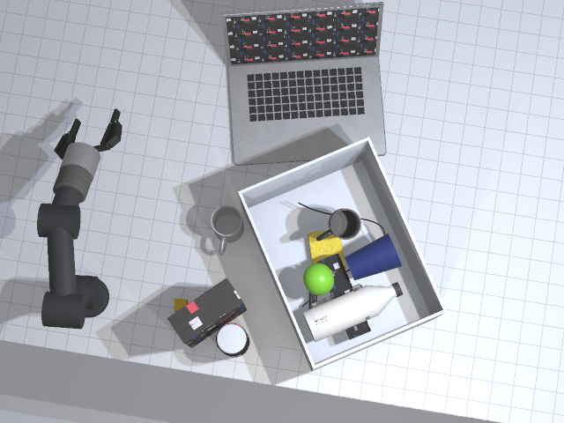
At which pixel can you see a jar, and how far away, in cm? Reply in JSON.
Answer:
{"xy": [233, 340], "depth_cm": 258.7}

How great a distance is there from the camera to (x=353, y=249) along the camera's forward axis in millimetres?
2760

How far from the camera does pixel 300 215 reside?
9.099 feet

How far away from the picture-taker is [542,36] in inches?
111.74

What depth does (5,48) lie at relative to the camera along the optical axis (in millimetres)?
2844

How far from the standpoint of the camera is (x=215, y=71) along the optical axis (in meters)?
2.831

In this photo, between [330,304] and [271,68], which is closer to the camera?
[330,304]

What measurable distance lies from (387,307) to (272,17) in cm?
69.2

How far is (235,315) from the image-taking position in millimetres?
2695

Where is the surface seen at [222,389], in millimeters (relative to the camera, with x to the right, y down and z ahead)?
(-165, 491, 3385)

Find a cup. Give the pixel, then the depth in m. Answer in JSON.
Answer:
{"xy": [374, 258], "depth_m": 2.588}

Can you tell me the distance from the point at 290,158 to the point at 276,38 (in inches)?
10.76

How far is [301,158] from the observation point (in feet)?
9.140

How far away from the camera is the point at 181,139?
2807 millimetres

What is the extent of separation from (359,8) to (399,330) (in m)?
0.697

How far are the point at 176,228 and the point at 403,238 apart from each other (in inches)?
20.30

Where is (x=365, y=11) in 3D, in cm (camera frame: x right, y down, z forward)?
(18.0, -43.2, 264.7)

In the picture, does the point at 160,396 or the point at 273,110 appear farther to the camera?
the point at 160,396

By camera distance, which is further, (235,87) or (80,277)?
(235,87)
